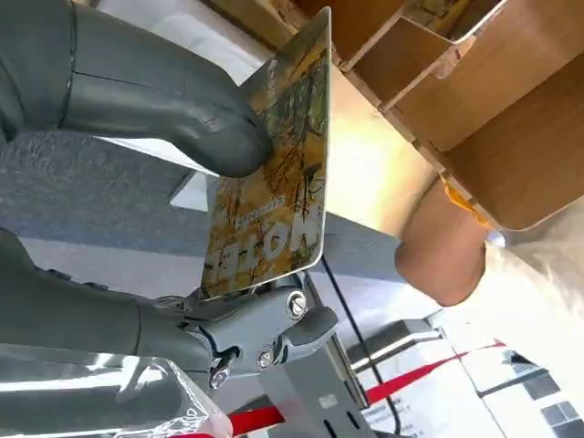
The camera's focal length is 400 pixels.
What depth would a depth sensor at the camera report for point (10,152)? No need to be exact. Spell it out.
One hundred three centimetres.
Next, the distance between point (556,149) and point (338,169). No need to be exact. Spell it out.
Eighteen centimetres.
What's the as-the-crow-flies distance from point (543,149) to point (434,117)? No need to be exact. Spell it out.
Six centimetres.
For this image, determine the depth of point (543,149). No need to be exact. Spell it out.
Twenty-one centimetres.
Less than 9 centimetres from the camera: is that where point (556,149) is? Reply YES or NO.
NO.
